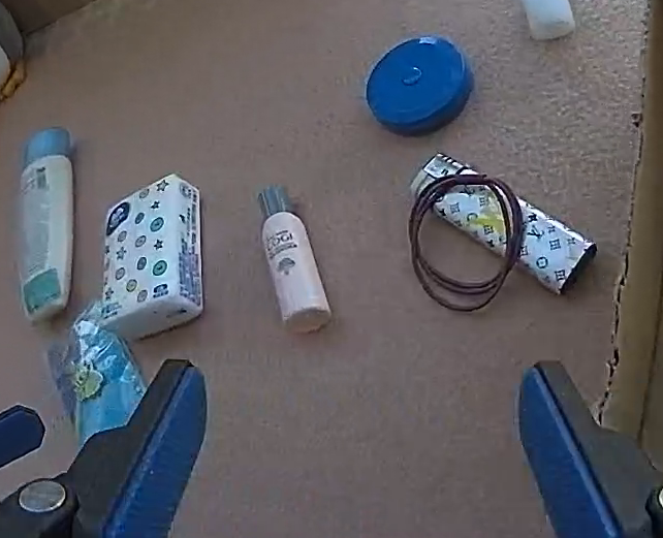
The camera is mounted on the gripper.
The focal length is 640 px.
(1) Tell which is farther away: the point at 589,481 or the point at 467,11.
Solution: The point at 467,11.
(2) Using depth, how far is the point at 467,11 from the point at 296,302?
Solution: 16.9 cm.
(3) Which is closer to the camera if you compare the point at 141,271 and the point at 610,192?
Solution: The point at 610,192.
